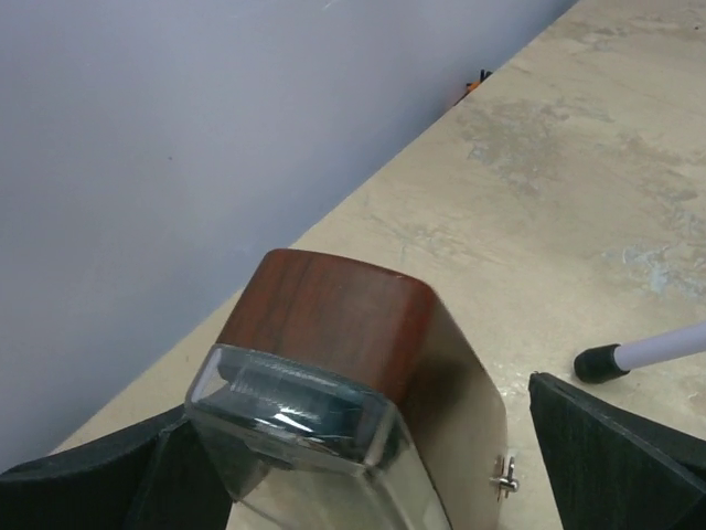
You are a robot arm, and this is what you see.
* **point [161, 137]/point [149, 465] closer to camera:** Point [149, 465]
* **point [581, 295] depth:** 29 centimetres
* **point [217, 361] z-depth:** 9 centimetres
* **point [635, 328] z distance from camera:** 27 centimetres
